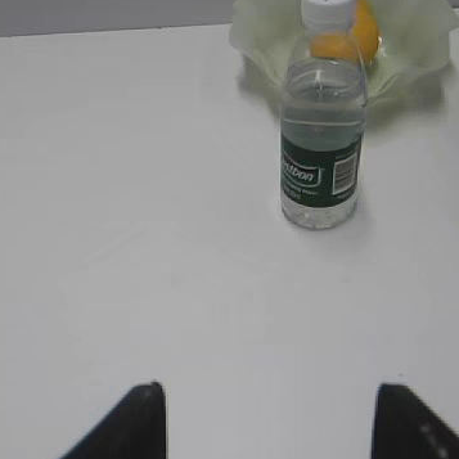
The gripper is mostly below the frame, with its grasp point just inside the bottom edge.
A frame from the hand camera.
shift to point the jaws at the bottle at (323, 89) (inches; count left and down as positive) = [-1.6, -1.3]
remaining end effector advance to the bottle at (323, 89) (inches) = 12.4
